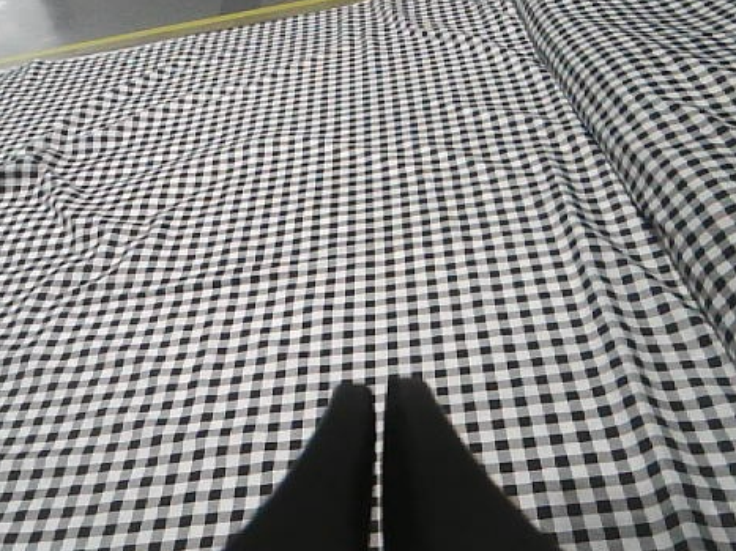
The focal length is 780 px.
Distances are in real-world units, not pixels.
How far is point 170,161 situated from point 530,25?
0.57 metres

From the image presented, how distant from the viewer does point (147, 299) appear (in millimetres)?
847

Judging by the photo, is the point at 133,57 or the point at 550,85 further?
the point at 133,57

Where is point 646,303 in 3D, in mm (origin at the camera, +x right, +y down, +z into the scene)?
(248, 24, 693)

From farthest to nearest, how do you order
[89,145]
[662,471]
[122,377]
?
[89,145] → [122,377] → [662,471]

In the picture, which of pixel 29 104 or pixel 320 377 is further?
pixel 29 104

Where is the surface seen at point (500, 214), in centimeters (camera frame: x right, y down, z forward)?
(14.4, -6.6, 84.2)

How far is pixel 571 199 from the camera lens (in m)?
0.82

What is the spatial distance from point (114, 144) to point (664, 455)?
2.954 ft

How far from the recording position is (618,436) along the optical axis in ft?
1.95

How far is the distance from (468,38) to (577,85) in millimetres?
300

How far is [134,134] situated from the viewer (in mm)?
1171

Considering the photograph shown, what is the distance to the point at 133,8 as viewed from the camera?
3.33m

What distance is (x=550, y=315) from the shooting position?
2.323 ft

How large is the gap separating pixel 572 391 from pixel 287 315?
0.29 m

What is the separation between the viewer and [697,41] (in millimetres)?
906

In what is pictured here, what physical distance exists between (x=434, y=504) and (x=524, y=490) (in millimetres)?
525

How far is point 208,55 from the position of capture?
53.91 inches

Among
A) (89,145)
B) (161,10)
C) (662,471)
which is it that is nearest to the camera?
(662,471)

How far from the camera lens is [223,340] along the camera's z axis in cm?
77.1

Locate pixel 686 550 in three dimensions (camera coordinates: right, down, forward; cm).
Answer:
(20.5, 17.7, 51.0)

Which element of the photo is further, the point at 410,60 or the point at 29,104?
the point at 29,104

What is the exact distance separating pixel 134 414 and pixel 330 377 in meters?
0.18
